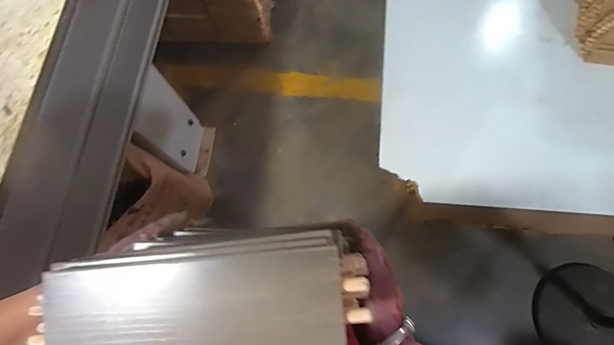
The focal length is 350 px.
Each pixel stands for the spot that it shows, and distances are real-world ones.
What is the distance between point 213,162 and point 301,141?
1.302ft

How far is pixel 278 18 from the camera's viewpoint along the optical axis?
1704mm

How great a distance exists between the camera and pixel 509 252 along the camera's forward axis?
4.455 feet

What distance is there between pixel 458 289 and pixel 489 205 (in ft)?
1.833

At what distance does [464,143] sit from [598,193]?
390mm

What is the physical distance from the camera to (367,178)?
1.388 metres

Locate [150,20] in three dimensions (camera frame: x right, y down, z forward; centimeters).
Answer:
(-43.1, -42.1, 101.2)

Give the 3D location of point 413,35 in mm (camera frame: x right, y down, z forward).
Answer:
(358, -455, 1151)

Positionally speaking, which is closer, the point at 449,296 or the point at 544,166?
the point at 544,166

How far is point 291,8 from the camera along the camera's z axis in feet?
5.719

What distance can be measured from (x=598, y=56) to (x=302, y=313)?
1.274 meters

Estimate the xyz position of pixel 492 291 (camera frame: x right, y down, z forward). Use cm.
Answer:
(72.1, 46.6, 128.2)

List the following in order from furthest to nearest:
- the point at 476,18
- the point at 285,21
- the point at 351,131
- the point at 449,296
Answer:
the point at 285,21
the point at 351,131
the point at 449,296
the point at 476,18

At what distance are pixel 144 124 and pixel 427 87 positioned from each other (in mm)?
901

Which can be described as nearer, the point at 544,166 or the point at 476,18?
the point at 544,166

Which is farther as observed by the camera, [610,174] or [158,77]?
[158,77]

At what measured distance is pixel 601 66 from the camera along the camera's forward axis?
40.46 inches

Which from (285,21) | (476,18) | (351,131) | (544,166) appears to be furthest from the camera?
(285,21)

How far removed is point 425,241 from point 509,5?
937 millimetres

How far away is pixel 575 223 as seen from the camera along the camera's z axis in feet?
3.857

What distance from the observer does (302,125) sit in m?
1.576

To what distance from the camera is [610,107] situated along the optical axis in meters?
0.922

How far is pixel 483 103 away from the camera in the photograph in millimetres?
1016
